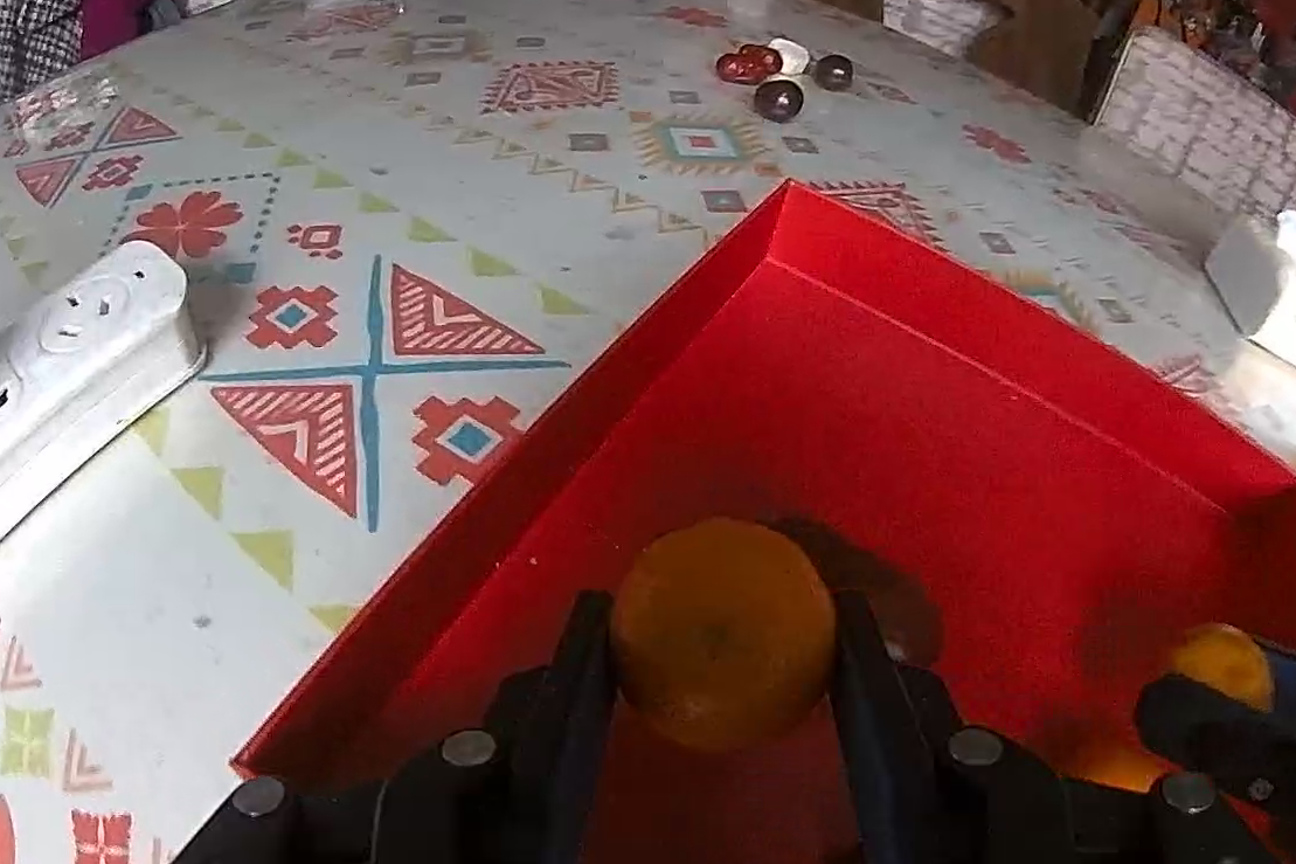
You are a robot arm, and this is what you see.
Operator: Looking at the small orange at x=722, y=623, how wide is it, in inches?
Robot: About 1.3 inches
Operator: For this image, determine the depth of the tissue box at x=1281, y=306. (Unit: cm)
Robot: About 33.2 centimetres
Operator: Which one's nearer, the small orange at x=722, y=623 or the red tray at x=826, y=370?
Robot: The small orange
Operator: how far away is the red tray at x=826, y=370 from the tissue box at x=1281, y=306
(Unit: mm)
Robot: About 324 millimetres
